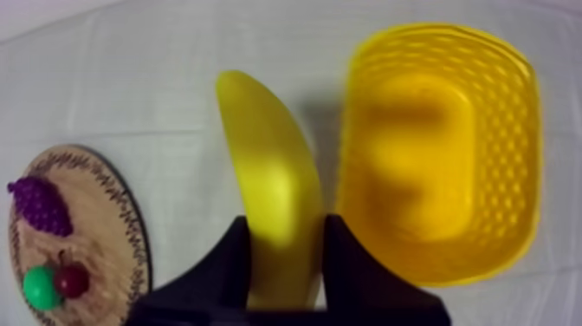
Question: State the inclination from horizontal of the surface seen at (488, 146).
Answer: 68°.

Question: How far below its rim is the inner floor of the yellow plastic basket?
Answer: 9.9 centimetres.

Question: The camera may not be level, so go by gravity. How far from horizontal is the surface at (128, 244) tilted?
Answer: 9°.

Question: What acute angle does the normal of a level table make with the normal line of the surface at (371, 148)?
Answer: 11°.

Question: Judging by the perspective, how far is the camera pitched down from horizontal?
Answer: 81°.

